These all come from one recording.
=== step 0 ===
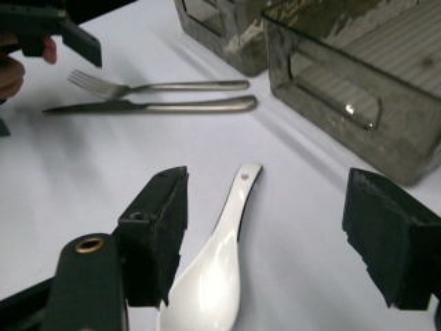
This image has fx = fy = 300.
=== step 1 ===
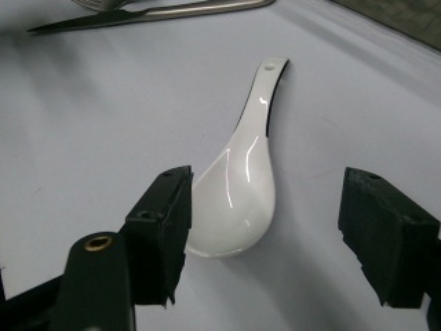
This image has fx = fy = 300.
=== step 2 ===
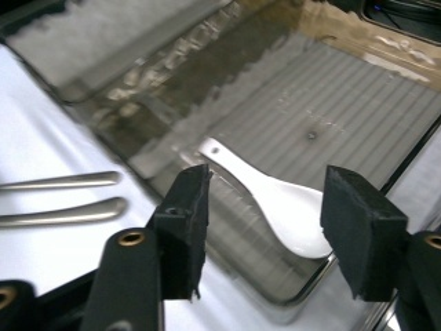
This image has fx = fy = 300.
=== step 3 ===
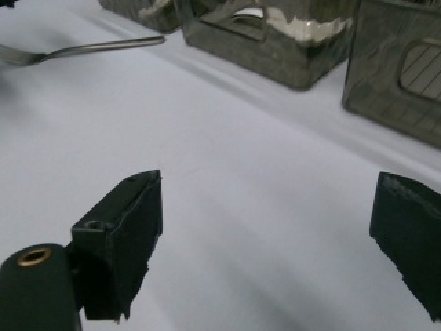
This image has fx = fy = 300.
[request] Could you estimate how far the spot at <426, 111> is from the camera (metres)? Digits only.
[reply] 0.162
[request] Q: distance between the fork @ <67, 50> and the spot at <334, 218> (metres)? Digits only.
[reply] 0.324
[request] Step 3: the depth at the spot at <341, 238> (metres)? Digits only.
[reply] 0.147
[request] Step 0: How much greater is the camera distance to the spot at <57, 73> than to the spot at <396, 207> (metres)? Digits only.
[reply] 0.318
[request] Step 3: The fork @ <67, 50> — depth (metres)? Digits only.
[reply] 0.331
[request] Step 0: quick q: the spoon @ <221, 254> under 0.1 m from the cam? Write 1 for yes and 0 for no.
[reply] 0
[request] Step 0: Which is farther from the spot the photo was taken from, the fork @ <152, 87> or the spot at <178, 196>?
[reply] fork @ <152, 87>
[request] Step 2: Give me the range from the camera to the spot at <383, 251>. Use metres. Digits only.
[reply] 0.069
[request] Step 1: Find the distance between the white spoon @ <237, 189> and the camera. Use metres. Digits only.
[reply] 0.142
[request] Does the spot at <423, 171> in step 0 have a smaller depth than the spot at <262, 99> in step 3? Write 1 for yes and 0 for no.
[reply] 1
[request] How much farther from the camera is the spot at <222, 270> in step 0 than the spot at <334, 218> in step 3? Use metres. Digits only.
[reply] 0.032
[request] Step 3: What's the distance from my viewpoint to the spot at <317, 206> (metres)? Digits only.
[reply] 0.161
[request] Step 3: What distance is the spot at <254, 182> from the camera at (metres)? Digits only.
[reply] 0.178
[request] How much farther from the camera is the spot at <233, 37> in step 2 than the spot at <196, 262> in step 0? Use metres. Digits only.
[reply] 0.086
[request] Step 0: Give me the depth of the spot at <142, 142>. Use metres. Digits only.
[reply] 0.278
